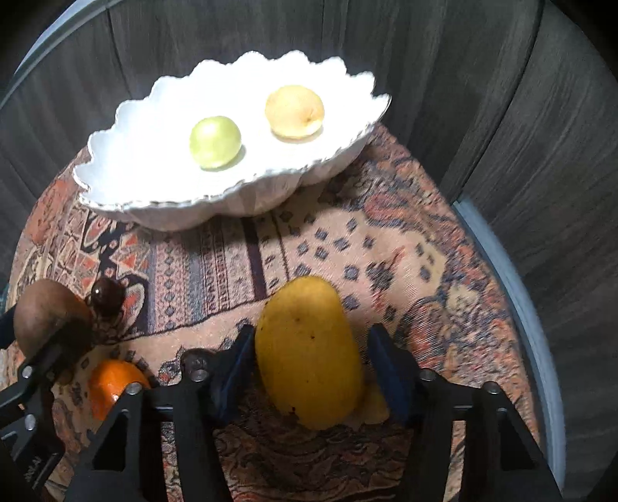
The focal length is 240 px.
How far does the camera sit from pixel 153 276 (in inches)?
5.65

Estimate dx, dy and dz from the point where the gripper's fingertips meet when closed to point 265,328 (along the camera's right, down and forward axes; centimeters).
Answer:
(-2.2, -0.9, -2.8)

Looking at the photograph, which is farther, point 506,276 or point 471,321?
point 506,276

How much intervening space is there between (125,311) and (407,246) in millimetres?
198

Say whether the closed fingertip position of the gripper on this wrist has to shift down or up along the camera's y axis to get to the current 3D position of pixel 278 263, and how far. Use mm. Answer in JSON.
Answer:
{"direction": "up", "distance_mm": 38}

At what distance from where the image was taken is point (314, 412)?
0.08m

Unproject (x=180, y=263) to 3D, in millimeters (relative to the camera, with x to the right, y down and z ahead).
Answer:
(-93, -2, 150)

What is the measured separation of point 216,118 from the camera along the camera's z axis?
15.6 cm

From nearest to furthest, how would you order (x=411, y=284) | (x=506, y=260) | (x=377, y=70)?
1. (x=411, y=284)
2. (x=506, y=260)
3. (x=377, y=70)

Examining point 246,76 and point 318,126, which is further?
point 246,76

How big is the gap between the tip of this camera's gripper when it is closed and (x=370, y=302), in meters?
0.04

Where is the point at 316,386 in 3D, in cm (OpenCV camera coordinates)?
(0.1, 4.7, 8.4)

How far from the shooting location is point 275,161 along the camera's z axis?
7.43 inches

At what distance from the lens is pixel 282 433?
102 mm

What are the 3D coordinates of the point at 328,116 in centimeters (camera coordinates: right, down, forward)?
(1.5, -14.5, 19.9)

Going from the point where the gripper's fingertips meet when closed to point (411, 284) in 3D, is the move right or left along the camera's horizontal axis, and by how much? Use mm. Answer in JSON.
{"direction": "right", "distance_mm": 55}

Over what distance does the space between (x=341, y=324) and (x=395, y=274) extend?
0.05 metres

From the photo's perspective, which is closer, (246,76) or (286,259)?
(286,259)

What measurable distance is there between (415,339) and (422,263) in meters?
0.05

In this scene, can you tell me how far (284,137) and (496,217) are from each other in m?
0.25

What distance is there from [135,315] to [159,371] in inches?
1.77

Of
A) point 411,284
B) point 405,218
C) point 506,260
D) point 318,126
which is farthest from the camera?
point 506,260

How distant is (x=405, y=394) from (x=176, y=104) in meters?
0.34

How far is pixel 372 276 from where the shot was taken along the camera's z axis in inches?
5.70

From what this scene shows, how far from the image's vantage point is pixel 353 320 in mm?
132

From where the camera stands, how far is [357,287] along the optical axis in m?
0.14

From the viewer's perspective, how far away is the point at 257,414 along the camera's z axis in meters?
0.11
